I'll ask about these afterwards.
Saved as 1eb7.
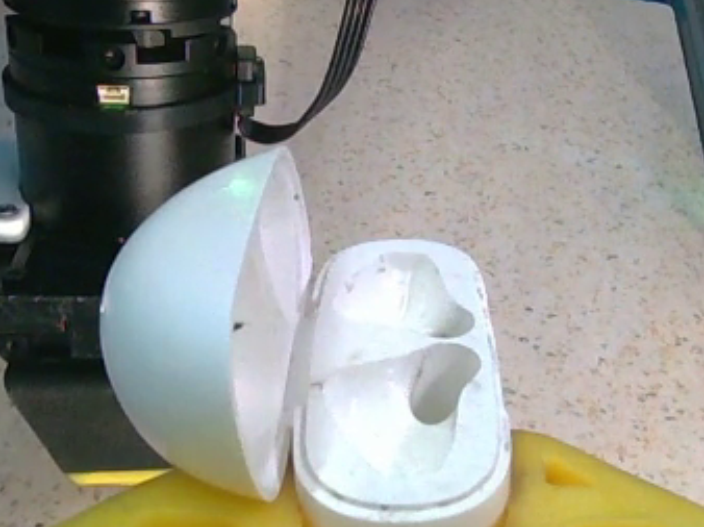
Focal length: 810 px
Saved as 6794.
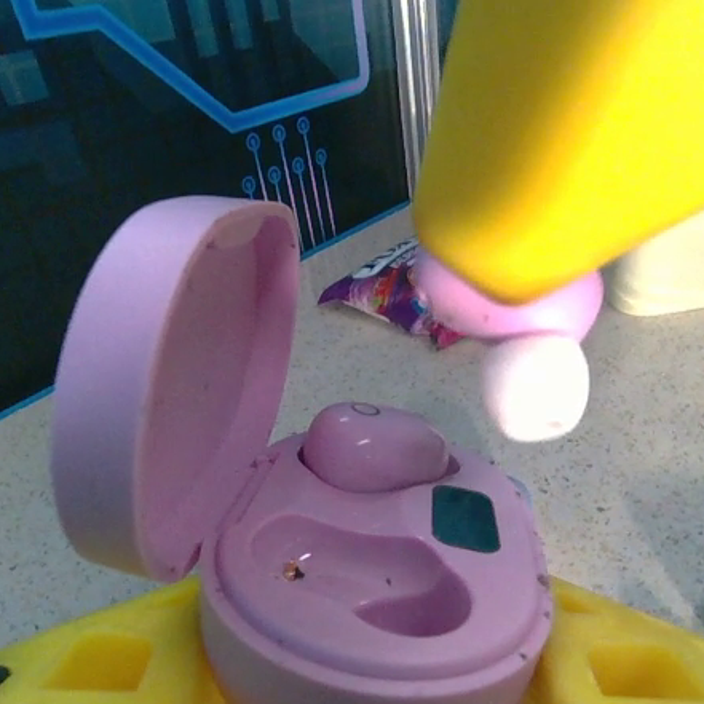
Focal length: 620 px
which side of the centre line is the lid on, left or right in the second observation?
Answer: left
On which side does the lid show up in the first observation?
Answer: left
